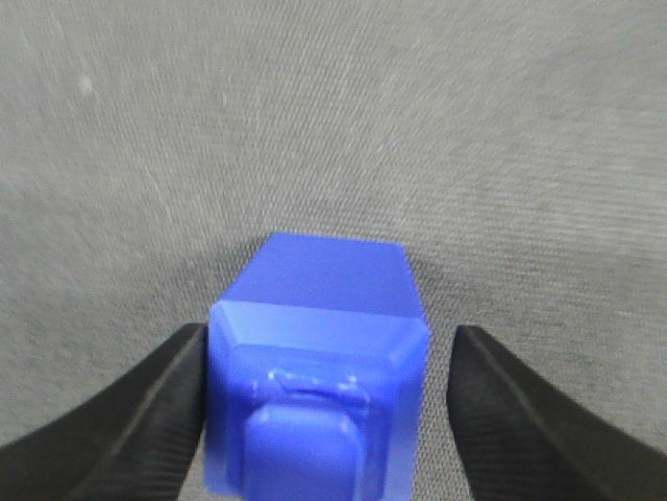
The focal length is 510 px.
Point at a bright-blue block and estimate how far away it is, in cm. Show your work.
Position in the image: (318, 331)
Edge pixels: (208, 365), (424, 371)
Size in the image = √((424 − 208)² + (371 − 365)²) = 216 px
Actual size ≈ 4.7 cm
Distance = focal length × actual size / size in the image = 510 × 4.7 / 216 = 11.1 cm
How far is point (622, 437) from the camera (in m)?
0.079
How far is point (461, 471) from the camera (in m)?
0.192
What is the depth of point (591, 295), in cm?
17.8
